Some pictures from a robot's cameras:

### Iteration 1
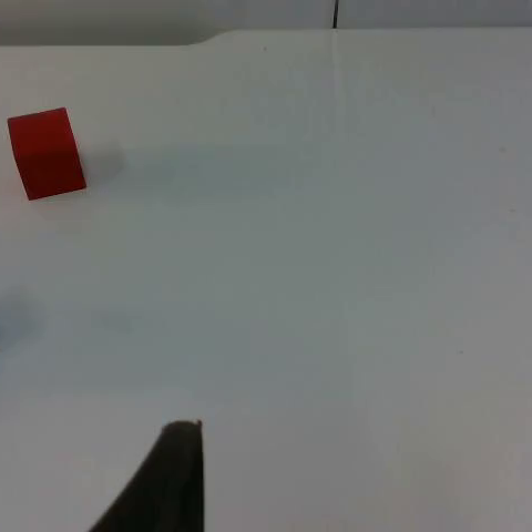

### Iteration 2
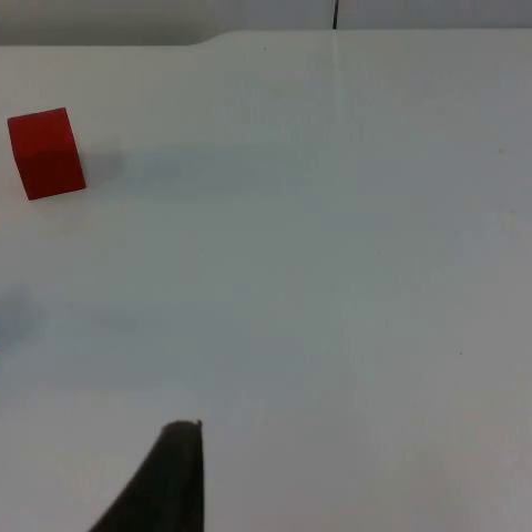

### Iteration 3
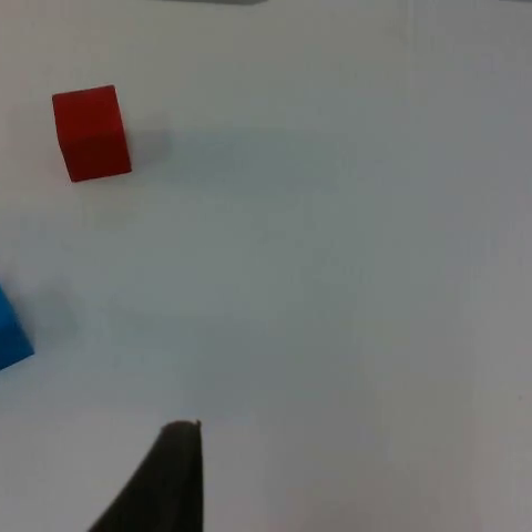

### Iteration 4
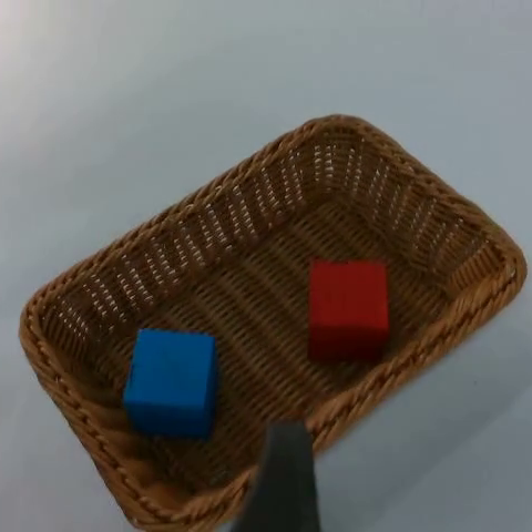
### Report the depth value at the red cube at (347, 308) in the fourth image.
42.7 cm

